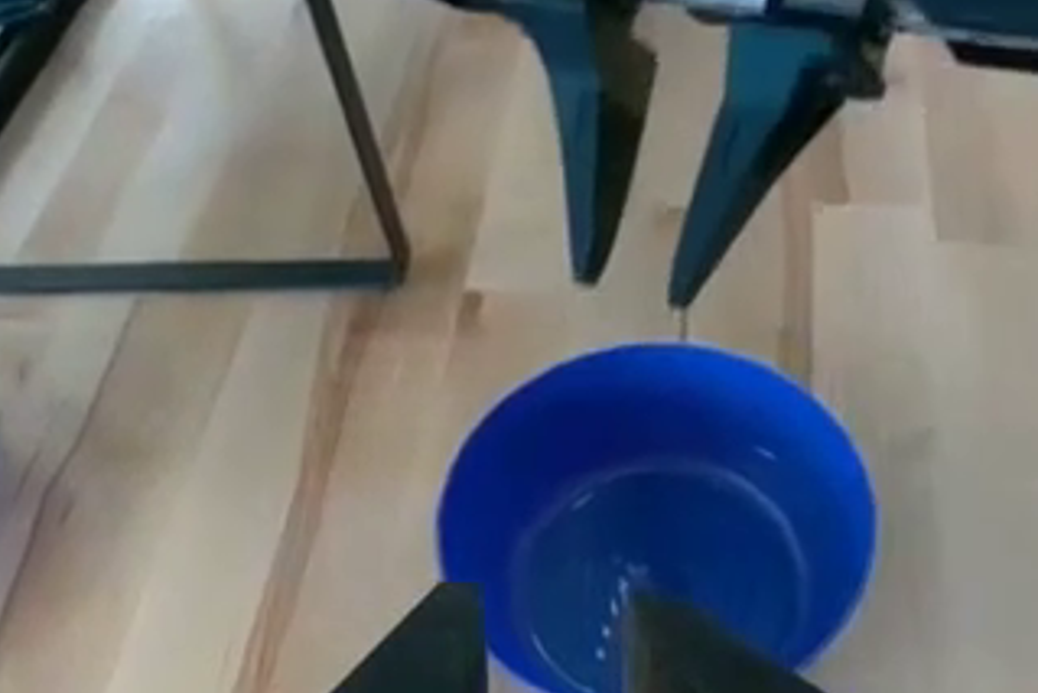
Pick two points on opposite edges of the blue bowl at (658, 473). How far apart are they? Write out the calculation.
Actual size ≈ 12.1 cm
Edge pixels: (448, 578), (863, 465)
Size in the image = sqrt((863 - 448)^2 + (578 - 465)^2) = 430 px
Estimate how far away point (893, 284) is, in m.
0.377
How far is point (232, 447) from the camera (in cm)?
39.3
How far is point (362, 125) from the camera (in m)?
0.369
